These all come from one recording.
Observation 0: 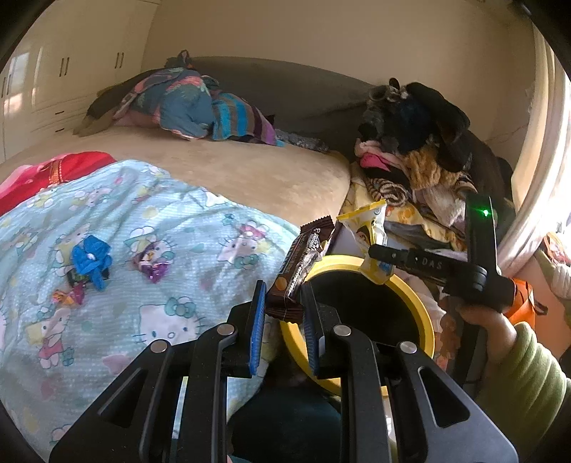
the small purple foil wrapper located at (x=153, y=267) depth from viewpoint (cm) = 28
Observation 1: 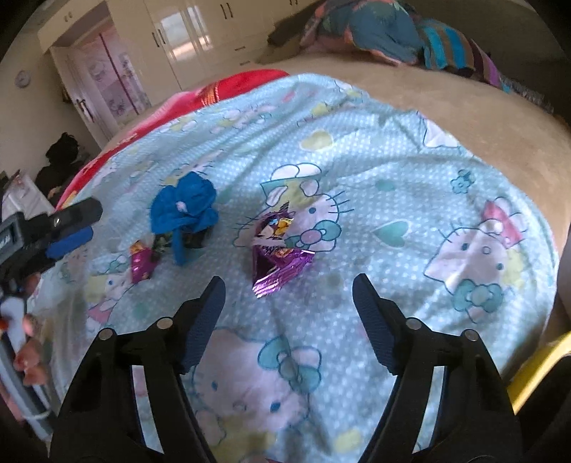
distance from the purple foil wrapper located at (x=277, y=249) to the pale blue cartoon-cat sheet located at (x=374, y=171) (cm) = 12
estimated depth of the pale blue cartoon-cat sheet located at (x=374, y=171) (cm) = 19
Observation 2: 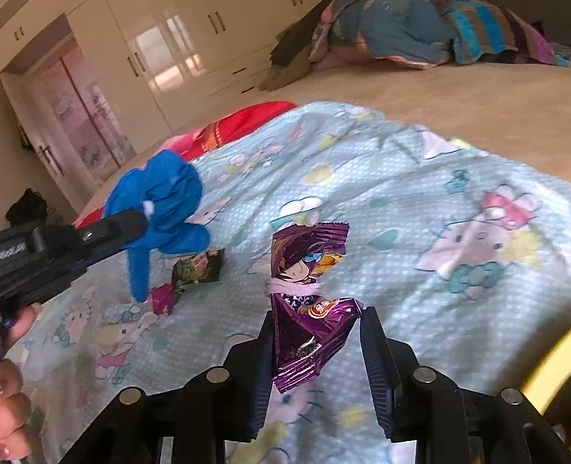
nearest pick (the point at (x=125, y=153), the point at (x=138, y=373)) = point at (x=138, y=373)
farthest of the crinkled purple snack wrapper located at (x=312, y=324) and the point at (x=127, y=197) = point at (x=127, y=197)
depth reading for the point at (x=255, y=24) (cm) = 226
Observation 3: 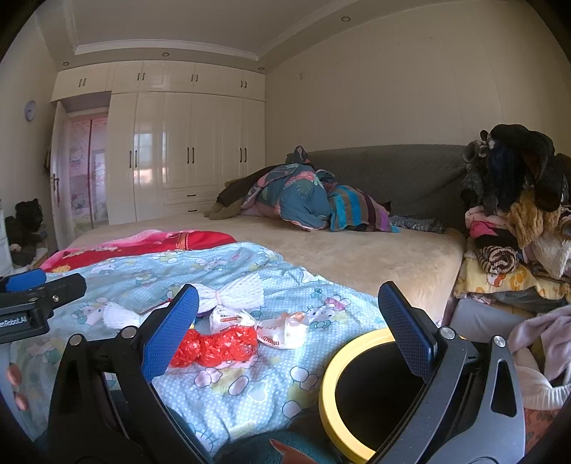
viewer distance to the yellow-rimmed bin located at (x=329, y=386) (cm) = 22
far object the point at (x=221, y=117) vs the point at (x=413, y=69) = point at (x=221, y=117)
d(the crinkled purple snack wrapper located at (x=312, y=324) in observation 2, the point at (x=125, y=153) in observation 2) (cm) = 373
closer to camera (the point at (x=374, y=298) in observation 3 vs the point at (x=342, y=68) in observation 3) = point at (x=374, y=298) in observation 3
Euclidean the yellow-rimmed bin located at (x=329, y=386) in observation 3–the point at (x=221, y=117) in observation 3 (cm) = 329
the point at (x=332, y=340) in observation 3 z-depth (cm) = 33
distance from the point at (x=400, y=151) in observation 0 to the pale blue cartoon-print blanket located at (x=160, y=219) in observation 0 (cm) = 97
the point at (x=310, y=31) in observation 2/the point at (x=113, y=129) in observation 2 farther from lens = point at (x=113, y=129) in observation 2
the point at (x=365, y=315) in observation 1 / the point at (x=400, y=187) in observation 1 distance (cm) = 13
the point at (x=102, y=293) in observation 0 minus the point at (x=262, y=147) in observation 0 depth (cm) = -83
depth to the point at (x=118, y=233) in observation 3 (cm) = 114
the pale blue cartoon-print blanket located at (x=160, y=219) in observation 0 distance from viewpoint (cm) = 37
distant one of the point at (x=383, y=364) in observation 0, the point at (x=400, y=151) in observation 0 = point at (x=400, y=151) in observation 0
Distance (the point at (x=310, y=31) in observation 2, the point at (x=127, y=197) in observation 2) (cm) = 146
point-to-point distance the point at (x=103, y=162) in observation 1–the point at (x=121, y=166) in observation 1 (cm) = 22
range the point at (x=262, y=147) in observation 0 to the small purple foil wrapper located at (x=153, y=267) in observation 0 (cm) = 91
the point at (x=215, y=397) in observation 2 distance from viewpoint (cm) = 7
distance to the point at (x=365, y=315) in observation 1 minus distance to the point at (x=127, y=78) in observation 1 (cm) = -191
